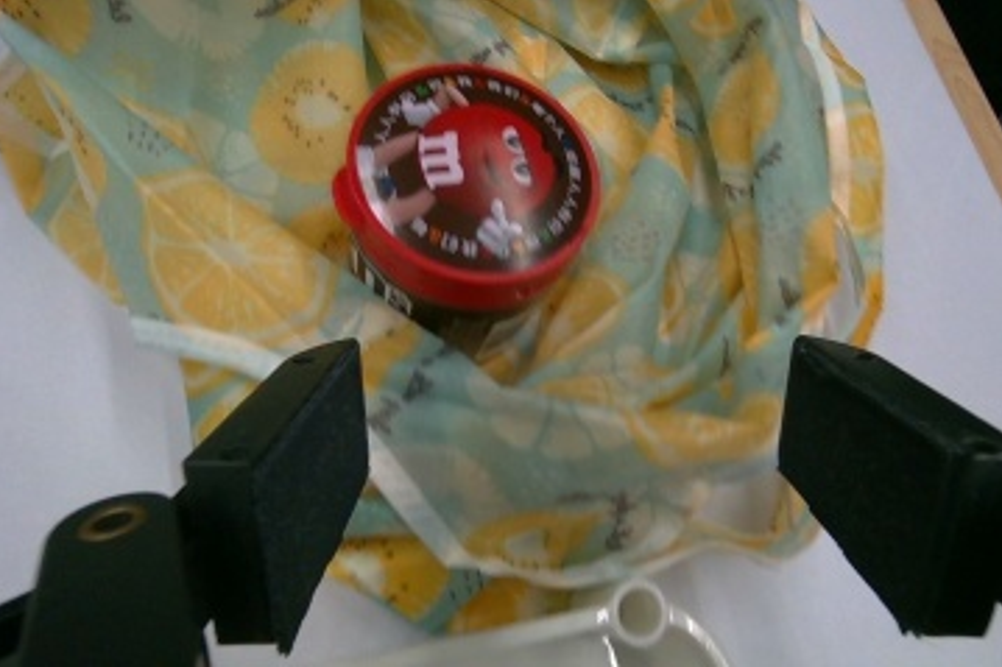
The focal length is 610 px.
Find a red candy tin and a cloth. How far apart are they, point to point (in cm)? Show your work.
Red candy tin: at (464, 185), depth ≈ 14.5 cm
Cloth: at (576, 450), depth ≈ 14.5 cm
Offset across the image ≈ 6.9 cm
Depth offset = 14.5 - 14.5 = 0.0 cm
Straight-line distance = sqrt(offset across the image^2 + depth offset^2) = sqrt(6.9^2 + 0.0^2) = 6.9 cm
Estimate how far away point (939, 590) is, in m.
0.069
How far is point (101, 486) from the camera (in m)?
0.173
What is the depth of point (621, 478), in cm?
15.2
